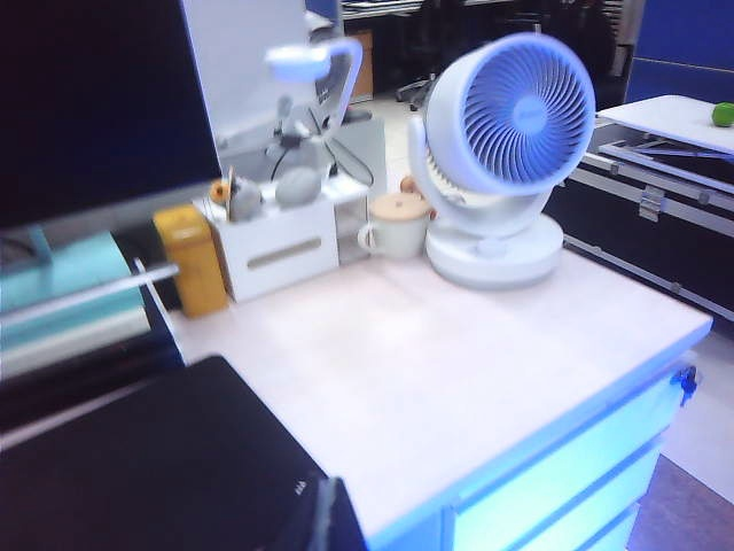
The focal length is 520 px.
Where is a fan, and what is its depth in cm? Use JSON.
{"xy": [502, 131], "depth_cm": 65.4}
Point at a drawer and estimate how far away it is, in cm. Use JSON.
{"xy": [485, 521], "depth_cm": 55.2}
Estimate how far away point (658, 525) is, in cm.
122.3
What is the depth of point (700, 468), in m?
1.341
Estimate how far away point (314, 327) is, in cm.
69.7
